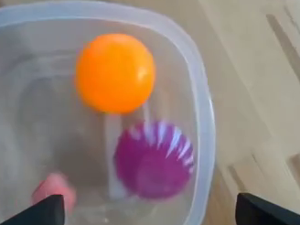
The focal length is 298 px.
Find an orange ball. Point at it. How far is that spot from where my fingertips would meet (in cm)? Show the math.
Where the fingertips would meet: pixel (153, 207), depth ≈ 10.9 cm
Orange ball: pixel (115, 72), depth ≈ 18.0 cm
Forward = object depth − fingertip depth = 18.0 − 10.9 = 7.1 cm
Right of the fingertips ≈ -1.6 cm
Down from the fingertips ≈ -7.0 cm
Total distance = √(forward² + right² + down²) = √(7.1² + (-1.6)² + (-7.0)²) = 10.1 cm
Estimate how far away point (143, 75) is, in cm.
18.4
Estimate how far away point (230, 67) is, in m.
0.237
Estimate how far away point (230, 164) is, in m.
0.239
